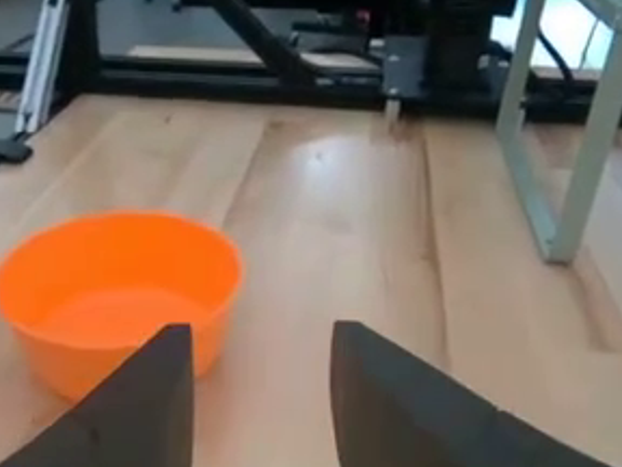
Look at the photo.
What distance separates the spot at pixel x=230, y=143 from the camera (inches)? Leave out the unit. 22.8
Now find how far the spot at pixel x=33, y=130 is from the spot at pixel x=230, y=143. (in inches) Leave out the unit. 6.8
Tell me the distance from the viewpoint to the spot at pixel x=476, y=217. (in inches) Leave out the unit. 19.4
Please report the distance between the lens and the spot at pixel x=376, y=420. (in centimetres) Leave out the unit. 8.8
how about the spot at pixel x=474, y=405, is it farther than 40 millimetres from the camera yes
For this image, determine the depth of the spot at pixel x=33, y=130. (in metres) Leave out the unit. 0.583
